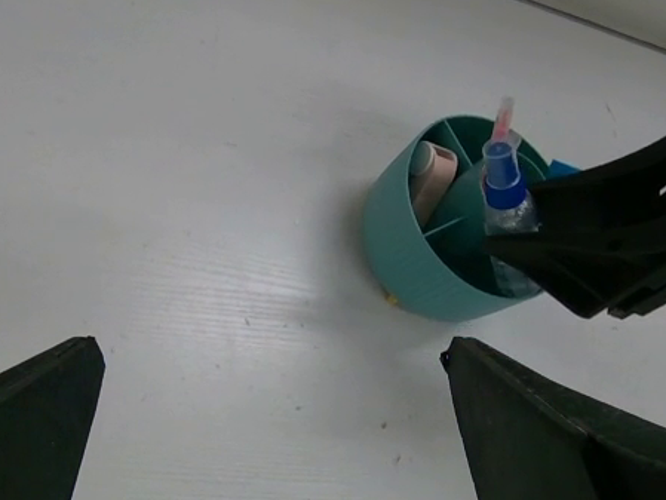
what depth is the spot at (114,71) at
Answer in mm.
It's roughly 453mm from the lens.

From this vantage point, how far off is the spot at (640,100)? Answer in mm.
Somewhere near 724mm.

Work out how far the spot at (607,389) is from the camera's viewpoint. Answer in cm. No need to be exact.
The depth is 55cm.

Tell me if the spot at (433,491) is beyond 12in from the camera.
yes

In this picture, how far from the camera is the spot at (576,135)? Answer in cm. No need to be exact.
65cm from the camera.

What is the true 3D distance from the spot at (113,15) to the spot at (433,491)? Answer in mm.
It comes to 455mm.

